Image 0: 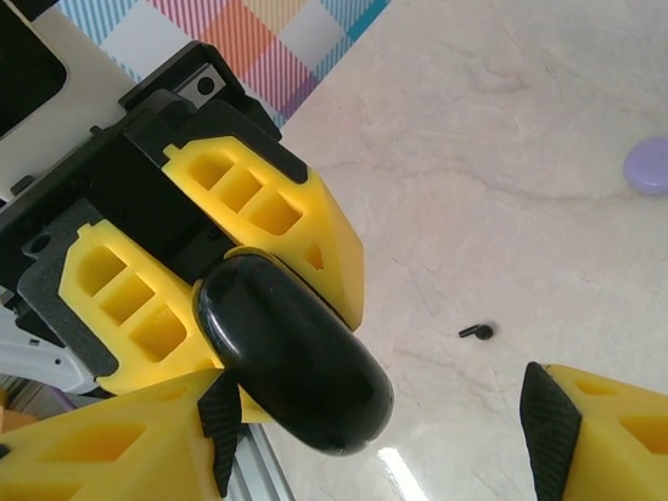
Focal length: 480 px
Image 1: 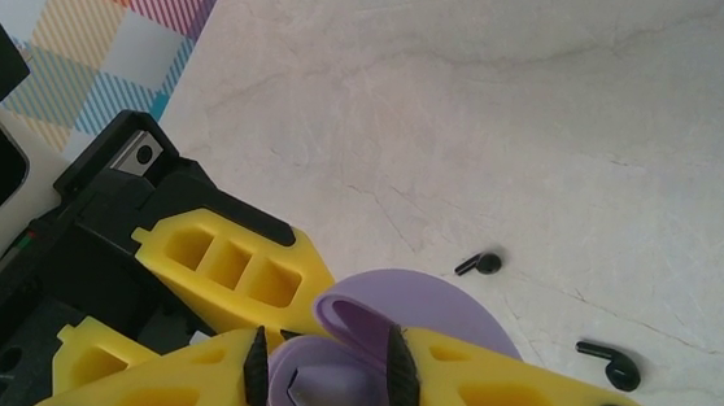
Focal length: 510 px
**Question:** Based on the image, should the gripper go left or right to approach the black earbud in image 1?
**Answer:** right

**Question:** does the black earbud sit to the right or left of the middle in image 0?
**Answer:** right

